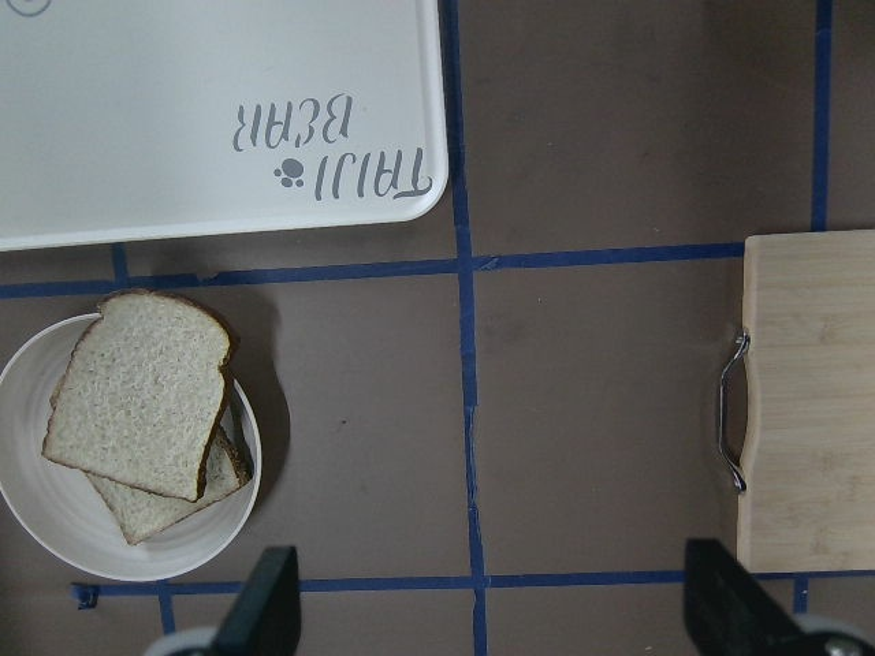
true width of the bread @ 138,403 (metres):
0.103
